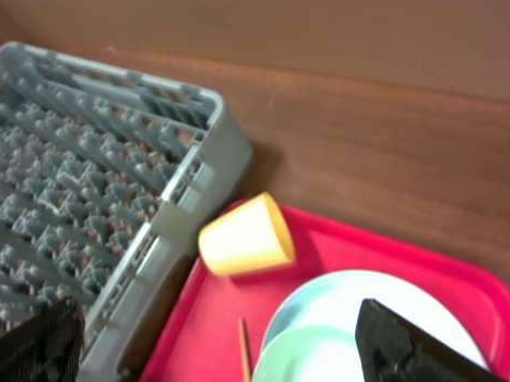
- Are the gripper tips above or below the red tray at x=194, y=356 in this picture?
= Above.
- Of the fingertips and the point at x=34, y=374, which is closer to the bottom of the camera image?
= The point at x=34, y=374.
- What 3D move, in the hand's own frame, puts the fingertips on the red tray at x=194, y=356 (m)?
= left: 0.027, down: 0.254 and forward: 0.196
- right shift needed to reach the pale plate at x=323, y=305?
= Yes.
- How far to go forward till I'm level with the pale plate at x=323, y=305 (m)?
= 0.200
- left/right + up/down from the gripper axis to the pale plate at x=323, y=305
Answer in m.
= right: 0.103 and down: 0.184
